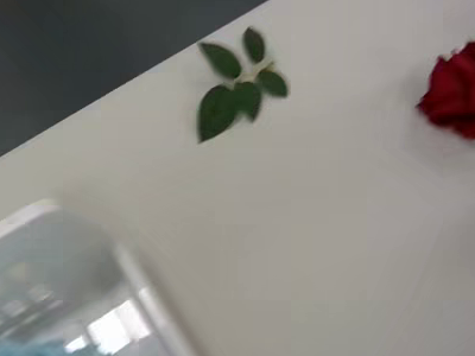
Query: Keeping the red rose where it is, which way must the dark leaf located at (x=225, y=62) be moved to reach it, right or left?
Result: right
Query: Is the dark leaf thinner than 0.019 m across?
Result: nope
